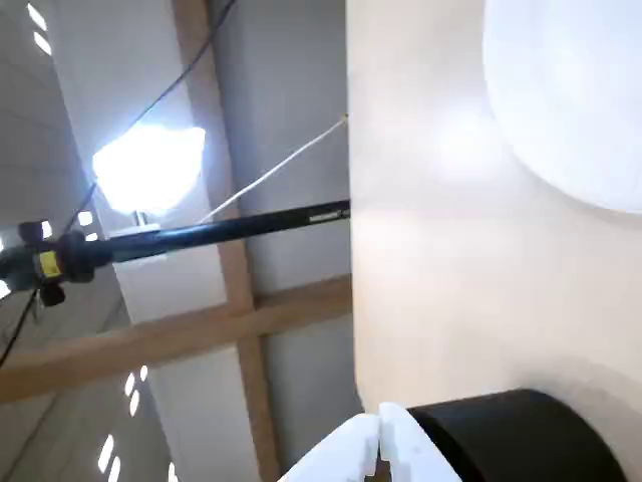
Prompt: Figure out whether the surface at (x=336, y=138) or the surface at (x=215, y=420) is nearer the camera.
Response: surface at (x=336, y=138)

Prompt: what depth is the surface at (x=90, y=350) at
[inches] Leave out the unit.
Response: 31.0

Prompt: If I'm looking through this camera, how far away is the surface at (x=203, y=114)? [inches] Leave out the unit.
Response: 26.5

